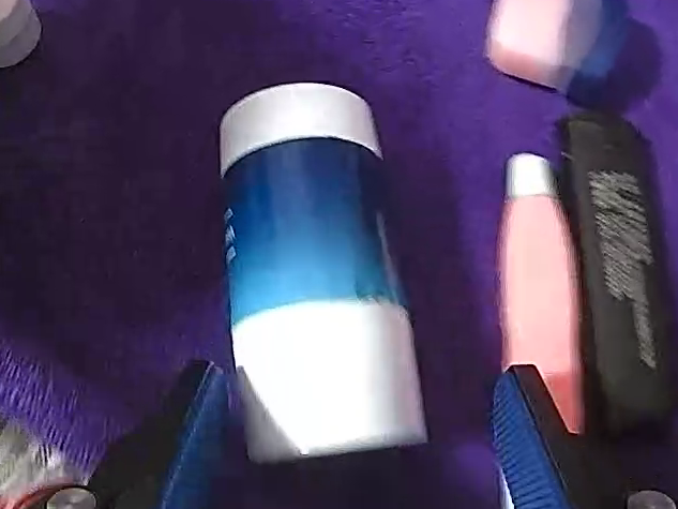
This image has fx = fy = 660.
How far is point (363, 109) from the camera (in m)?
0.144
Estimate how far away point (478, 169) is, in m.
0.169
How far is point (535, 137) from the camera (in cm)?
17.3
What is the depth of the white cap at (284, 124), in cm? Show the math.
Actual span ~ 3.3 cm
Endpoints: (221, 132), (371, 115)
Span in pixels = sqrt((371 - 221)**2 + (132 - 115)**2) = 151 px
Distance = focal length * actual span / span in pixels = 660 * 3.3 / 151 = 14.4 cm
